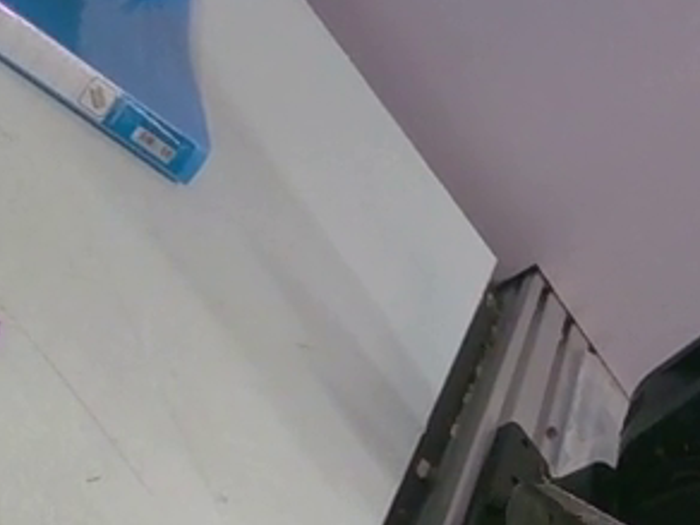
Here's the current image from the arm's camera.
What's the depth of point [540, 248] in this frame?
The depth is 79.3 cm.
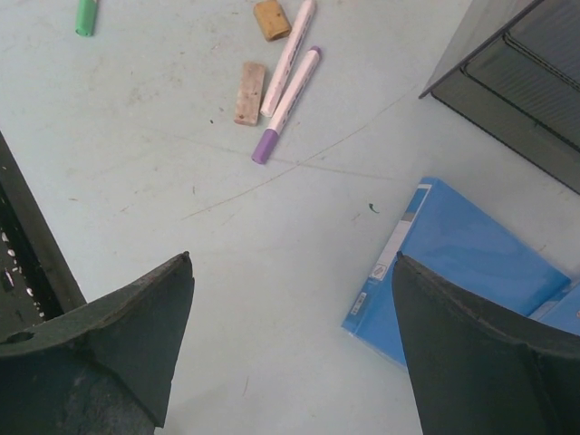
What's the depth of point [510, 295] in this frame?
The depth is 36.6 cm.
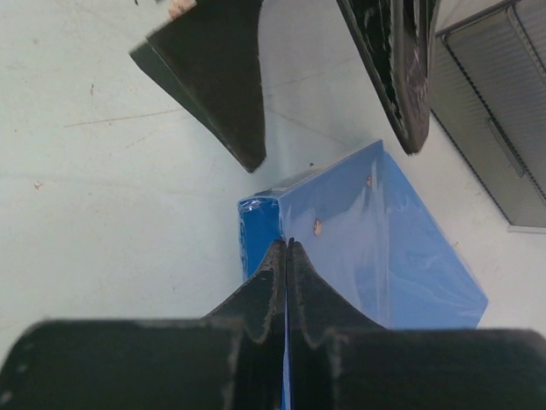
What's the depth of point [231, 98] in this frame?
The depth is 18.8 cm.
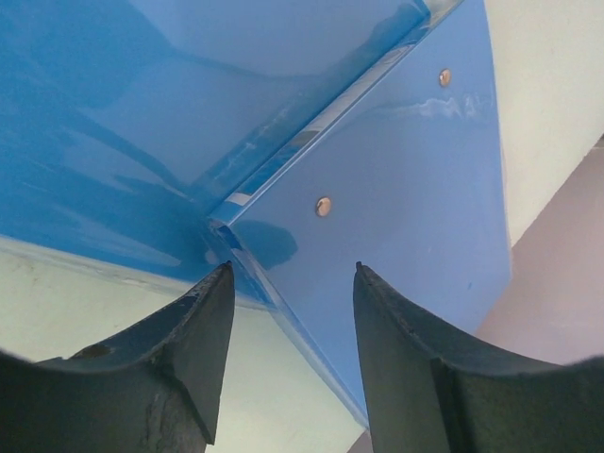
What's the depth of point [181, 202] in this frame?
The depth is 14.2 cm.
